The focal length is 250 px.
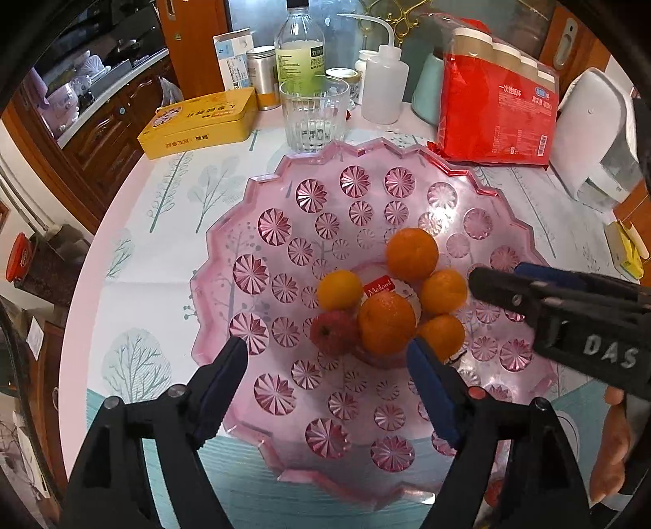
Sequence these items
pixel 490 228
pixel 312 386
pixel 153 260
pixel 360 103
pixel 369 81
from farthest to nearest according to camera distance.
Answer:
1. pixel 360 103
2. pixel 369 81
3. pixel 153 260
4. pixel 490 228
5. pixel 312 386

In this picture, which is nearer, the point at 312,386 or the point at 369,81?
the point at 312,386

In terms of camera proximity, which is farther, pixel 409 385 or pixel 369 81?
pixel 369 81

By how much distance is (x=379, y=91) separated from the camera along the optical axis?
28.3cm

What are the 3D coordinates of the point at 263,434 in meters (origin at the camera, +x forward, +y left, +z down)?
(0.112, 0.032, 0.084)

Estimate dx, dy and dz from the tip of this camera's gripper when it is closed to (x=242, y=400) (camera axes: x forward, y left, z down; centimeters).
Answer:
(-0.8, 4.5, 3.4)

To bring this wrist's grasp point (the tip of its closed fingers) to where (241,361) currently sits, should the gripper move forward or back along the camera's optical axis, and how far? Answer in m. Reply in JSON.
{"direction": "back", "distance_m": 0.025}

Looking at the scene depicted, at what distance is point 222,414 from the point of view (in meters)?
0.080

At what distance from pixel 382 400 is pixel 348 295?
0.271 feet

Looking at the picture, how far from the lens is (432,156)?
0.201 meters

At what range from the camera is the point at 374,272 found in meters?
0.221

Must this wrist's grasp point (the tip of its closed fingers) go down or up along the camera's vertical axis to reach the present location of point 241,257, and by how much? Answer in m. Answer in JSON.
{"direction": "up", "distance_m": 0.048}

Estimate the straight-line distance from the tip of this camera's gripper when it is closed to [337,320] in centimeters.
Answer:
4.0

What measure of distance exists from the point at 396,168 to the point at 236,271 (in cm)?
16.7

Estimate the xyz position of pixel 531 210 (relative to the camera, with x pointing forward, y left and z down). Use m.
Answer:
(0.272, -0.313, -0.100)

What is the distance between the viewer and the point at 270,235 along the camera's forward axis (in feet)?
0.619

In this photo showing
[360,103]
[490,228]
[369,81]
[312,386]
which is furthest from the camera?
[360,103]

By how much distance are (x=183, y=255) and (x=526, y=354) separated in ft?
1.067

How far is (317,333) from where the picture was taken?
16.9 cm

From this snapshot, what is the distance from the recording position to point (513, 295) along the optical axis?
91mm

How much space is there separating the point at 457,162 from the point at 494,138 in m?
0.071

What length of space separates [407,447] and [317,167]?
0.224m

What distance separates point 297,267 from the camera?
202 mm

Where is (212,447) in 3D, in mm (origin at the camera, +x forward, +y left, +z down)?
(156, 92, 142)

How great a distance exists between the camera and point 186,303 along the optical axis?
20.9cm

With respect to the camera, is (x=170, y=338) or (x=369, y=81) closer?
(x=170, y=338)

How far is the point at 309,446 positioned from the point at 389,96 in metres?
0.411
